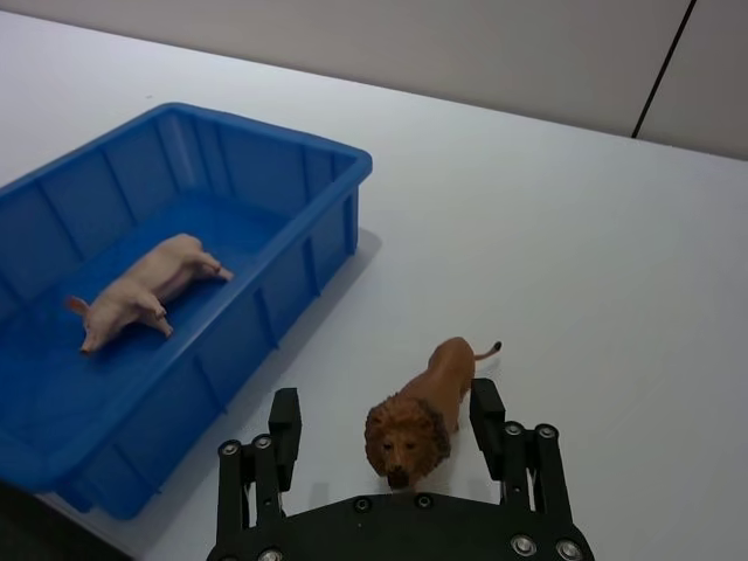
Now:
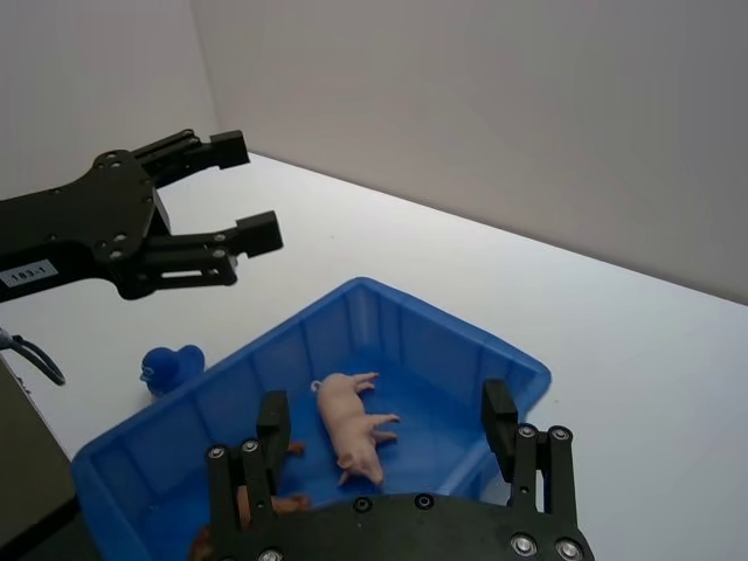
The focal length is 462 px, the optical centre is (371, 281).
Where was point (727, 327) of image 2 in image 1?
[536, 135]
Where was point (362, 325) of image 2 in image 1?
[184, 160]
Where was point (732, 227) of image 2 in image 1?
[536, 40]
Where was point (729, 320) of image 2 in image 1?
[538, 130]
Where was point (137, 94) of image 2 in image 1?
out of view
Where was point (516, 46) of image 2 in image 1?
out of view
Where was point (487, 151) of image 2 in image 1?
out of view
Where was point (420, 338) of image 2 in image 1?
[244, 157]
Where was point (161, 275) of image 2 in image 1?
out of view
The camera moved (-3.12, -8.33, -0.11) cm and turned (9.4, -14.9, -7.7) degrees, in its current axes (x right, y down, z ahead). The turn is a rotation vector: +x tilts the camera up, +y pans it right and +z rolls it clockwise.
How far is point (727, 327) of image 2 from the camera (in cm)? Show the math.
Same point in image 1: (536, 135)
Lens distortion: small
Without the rotation = (536, 135) rotated by (-9.4, 14.9, 7.7) degrees = (695, 234)
Parallax in y = 234 - 327 = -93 px
Pixels from centre = 234 - 281 = -47 px
Depth = (focal length * move down - pixels from centre * move ahead) / parallax = (462 * (-8.33) - (-47) * (-0.11)) / (-93) = (-3848.46 - 5.17) / (-93) = -3853.63 / (-93) = 41.4 cm
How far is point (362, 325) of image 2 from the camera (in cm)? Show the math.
Same point in image 1: (184, 160)
Lens distortion: small
Without the rotation = (184, 160) rotated by (-9.4, 14.9, 7.7) degrees = (328, 229)
Parallax in y = 229 - 325 = -96 px
Pixels from centre = 229 - 281 = -52 px
Depth = (focal length * move down - pixels from centre * move ahead) / parallax = (462 * (-8.33) - (-52) * (-0.11)) / (-96) = (-3848.46 - 5.72) / (-96) = -3854.18 / (-96) = 40.1 cm
